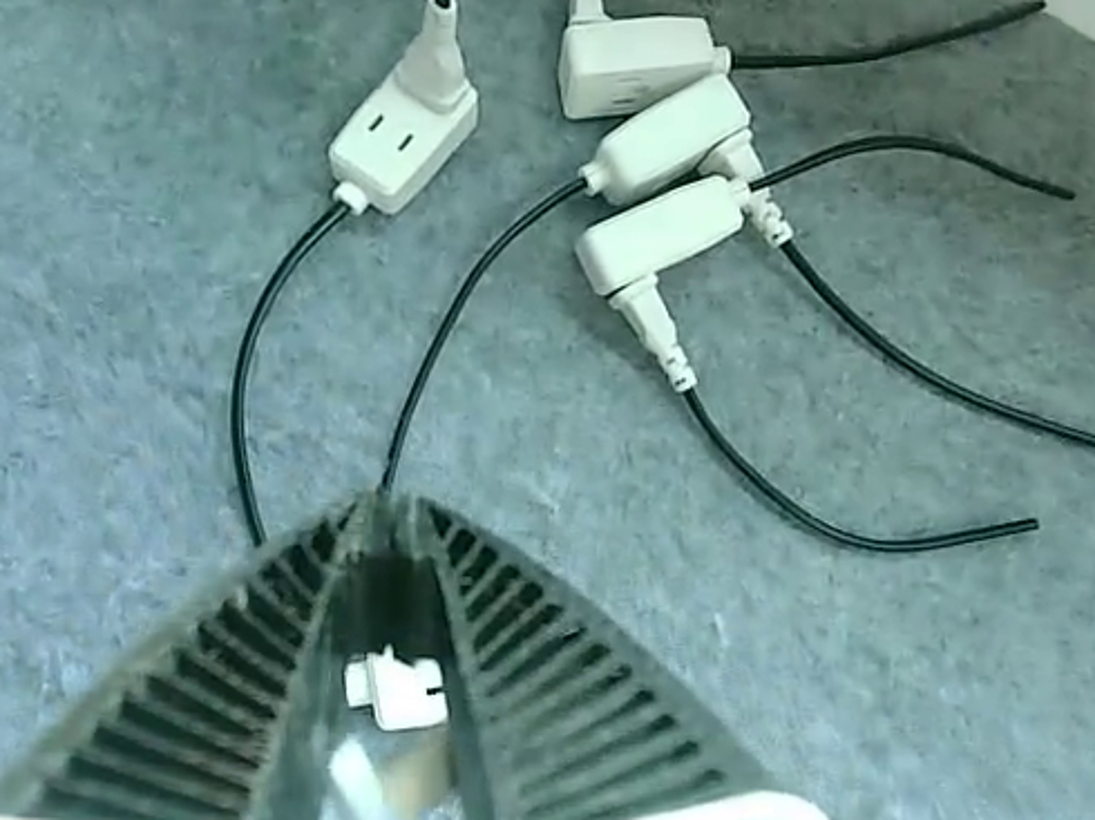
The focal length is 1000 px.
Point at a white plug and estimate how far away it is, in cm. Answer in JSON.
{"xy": [416, 117], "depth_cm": 33.0}
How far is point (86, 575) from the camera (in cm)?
30.4
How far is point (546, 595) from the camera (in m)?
0.107
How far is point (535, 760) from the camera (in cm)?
8.5
